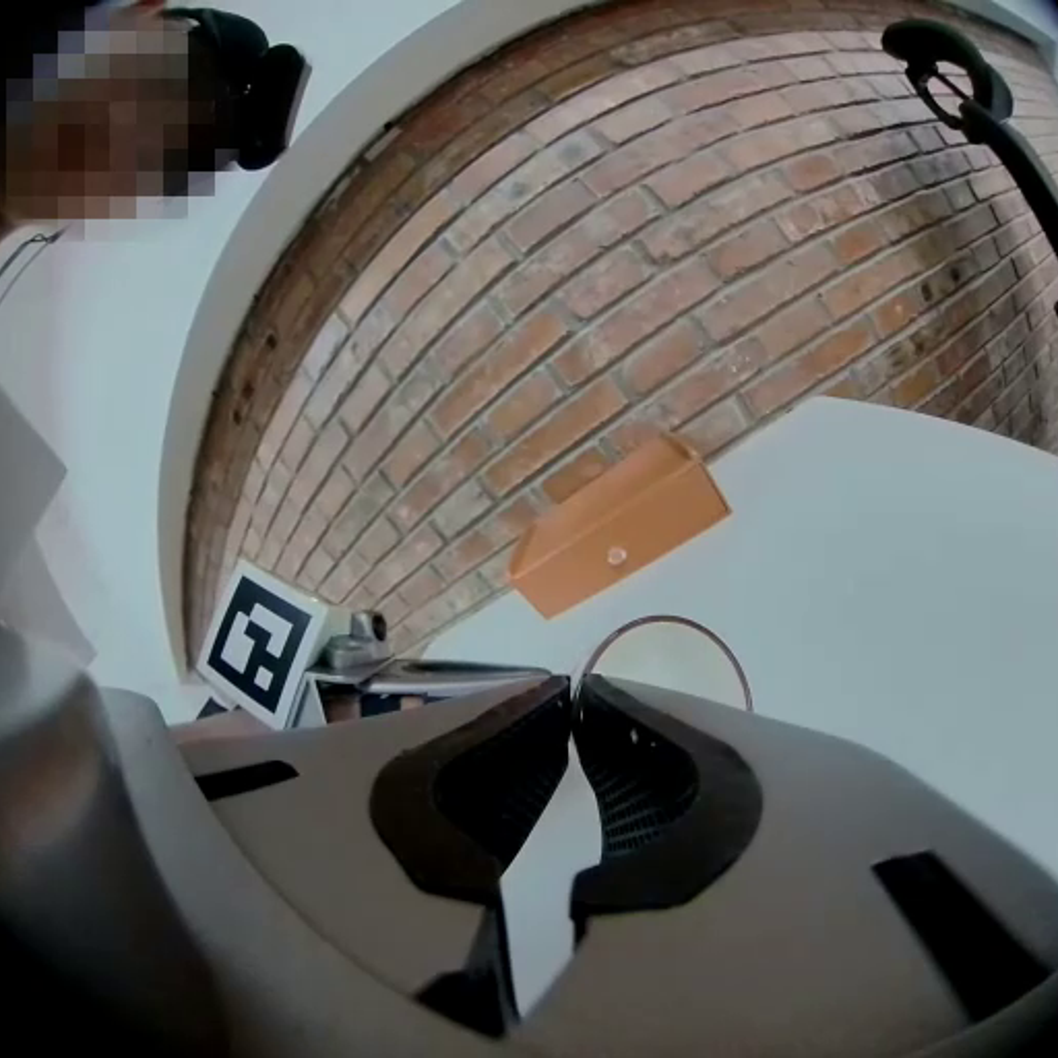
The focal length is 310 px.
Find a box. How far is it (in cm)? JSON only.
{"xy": [654, 501], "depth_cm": 29.4}
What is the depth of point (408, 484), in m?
0.469
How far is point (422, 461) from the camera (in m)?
0.450
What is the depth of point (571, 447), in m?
0.423
